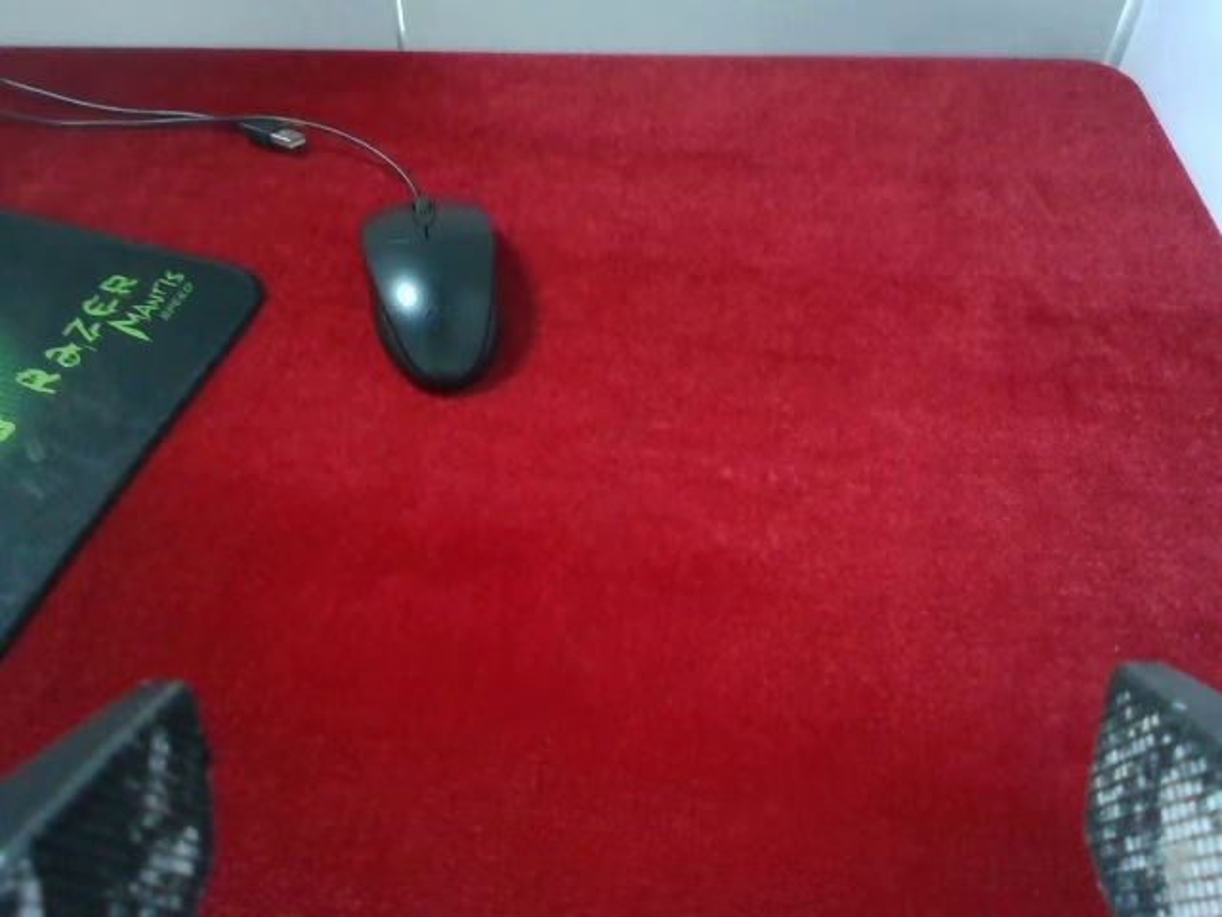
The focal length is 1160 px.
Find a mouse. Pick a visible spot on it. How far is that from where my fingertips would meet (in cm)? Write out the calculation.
Where the fingertips would meet: pixel (639, 748), depth ≈ 12.0 cm
Mouse: pixel (430, 249), depth ≈ 48.5 cm
Ahead = object depth − fingertip depth = 48.5 − 12.0 = 36.5 cm
Right of the fingertips ≈ -7.9 cm
Down from the fingertips ≈ -11.7 cm
Total distance = √(ahead² + right² + down²) = √(36.5² + (-7.9)² + (-11.7)²) = 39.1 cm
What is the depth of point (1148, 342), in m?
0.52
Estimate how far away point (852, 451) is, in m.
0.47
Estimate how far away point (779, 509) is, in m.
0.45
